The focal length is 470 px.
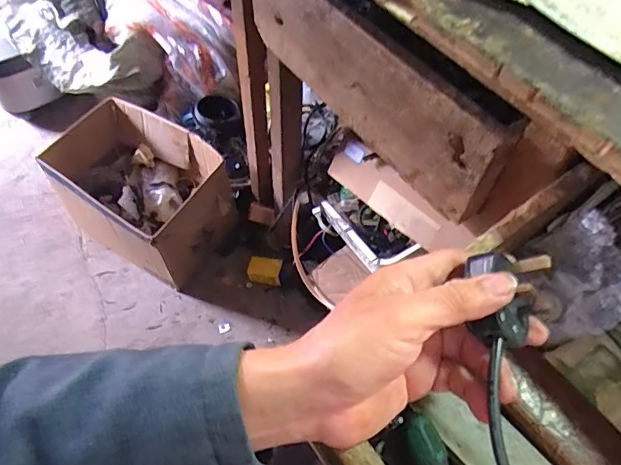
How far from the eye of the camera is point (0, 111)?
1279mm

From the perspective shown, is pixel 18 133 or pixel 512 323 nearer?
pixel 512 323

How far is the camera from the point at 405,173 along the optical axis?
0.525 m

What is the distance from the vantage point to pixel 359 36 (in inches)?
18.69

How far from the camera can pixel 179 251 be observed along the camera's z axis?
3.585ft

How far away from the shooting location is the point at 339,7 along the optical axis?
19.35 inches

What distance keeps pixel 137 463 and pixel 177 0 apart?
1.249 metres

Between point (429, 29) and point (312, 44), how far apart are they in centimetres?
22.7

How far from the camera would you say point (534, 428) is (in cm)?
34.9

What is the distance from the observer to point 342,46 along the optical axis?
509 millimetres

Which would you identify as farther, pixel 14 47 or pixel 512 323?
pixel 14 47

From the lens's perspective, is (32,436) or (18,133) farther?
(18,133)

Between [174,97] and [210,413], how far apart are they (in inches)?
48.19

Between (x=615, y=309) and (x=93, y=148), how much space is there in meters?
1.076

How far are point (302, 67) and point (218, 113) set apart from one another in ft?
2.351

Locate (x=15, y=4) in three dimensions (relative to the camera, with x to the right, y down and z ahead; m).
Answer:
(-0.792, -0.614, 1.231)

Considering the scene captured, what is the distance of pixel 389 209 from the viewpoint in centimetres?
81.0

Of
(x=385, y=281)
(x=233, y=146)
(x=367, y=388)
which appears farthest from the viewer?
(x=233, y=146)

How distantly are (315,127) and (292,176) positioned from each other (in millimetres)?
149

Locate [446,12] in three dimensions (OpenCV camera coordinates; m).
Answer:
(0.103, -0.167, 0.357)

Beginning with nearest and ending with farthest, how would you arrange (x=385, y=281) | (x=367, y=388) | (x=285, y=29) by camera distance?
1. (x=367, y=388)
2. (x=385, y=281)
3. (x=285, y=29)

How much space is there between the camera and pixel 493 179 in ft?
1.499

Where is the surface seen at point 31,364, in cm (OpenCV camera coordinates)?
(-17.3, 8.2, 28.7)
